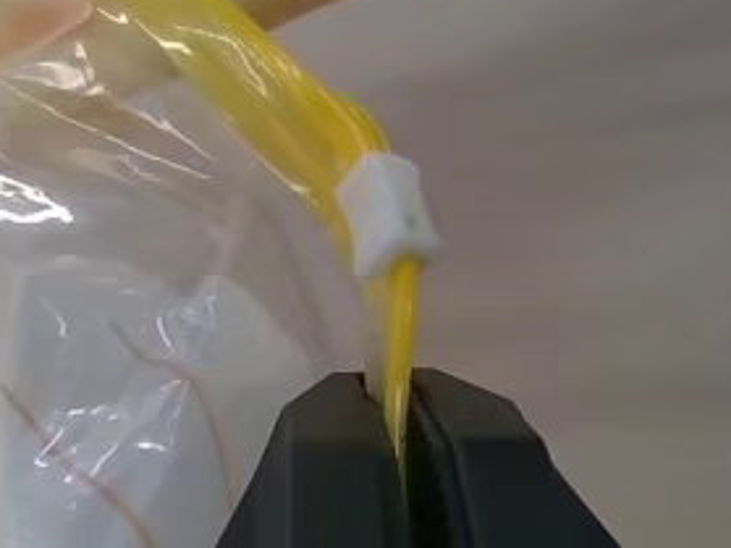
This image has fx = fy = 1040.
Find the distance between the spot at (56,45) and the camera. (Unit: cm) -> It's 12.7 cm away.
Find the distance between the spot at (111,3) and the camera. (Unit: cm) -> It's 12.1 cm away.
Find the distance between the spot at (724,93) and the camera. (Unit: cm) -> It's 22.0 cm away.
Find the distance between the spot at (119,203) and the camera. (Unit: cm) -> It's 13.5 cm away.
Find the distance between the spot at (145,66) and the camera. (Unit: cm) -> It's 12.5 cm away.
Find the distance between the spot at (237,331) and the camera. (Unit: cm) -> It's 12.7 cm away.
